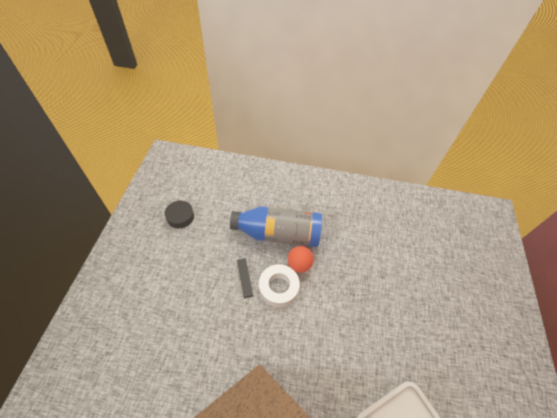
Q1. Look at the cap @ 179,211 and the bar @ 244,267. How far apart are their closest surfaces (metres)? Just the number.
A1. 0.105

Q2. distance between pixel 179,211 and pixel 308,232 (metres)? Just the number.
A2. 0.216

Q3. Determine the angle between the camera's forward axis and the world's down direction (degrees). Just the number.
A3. 35

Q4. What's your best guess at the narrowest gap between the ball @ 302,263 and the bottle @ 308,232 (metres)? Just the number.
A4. 0.005

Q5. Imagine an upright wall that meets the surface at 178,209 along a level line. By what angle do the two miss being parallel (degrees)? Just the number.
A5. 90

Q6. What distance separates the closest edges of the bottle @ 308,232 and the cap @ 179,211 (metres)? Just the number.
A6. 0.068

